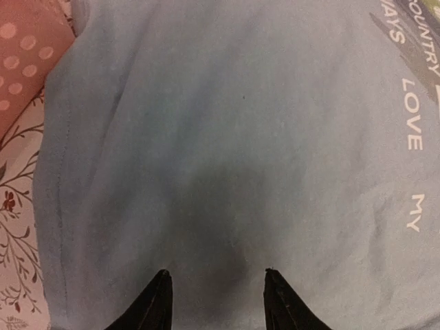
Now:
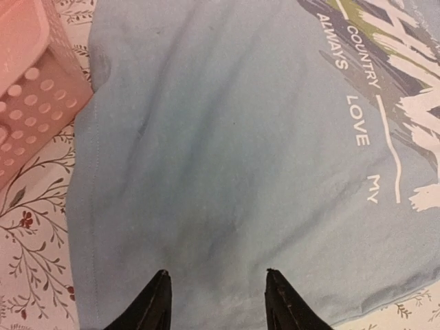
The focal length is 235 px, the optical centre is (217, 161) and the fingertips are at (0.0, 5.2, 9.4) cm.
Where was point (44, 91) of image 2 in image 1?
[7, 39]
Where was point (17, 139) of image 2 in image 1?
out of view
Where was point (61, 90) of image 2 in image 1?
[29, 37]
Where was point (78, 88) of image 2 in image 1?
[53, 34]
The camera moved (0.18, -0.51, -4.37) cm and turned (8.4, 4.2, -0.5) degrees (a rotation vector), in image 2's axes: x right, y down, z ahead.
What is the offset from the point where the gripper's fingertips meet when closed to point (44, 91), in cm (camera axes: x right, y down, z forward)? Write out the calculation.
Same point in image 1: (7, 39)
Lens distortion: too large to triangulate
Depth by eye: about 11.3 cm
Right of the camera: about -10.7 cm
Down from the camera: about -4.3 cm
From the fingertips = (right, down, depth) - fingertips = (-10.7, -4.3, 11.3) - (0.0, 5.2, 9.4) = (-10.7, -9.5, 1.9) cm
Between the fingers? no
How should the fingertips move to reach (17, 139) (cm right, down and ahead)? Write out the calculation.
Same point in image 1: out of view, so can't triangulate
Depth by eye: about 12.4 cm
Right of the camera: about -14.2 cm
Down from the camera: about -1.6 cm
From the fingertips = (right, down, depth) - fingertips = (-14.2, -1.6, 12.4) - (0.0, 5.2, 9.4) = (-14.2, -6.8, 3.0) cm
Between the fingers? no
